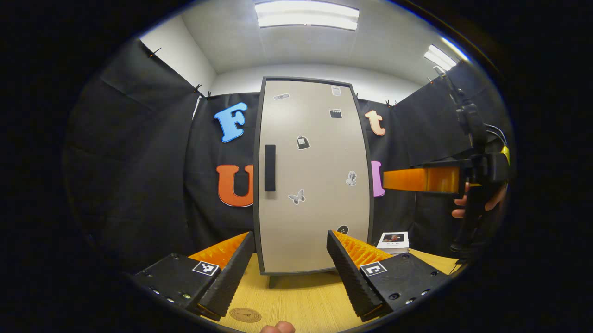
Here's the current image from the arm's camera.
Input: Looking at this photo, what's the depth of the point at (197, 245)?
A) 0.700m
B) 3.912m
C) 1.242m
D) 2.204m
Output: A)
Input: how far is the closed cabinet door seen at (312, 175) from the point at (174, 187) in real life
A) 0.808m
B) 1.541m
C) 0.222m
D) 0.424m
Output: A)
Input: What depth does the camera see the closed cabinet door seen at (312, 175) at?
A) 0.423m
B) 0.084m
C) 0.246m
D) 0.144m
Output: A)
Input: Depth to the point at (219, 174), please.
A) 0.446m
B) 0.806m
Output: B)
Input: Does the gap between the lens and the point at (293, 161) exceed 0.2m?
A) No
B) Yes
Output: B)
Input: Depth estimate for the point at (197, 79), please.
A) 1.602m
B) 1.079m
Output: B)
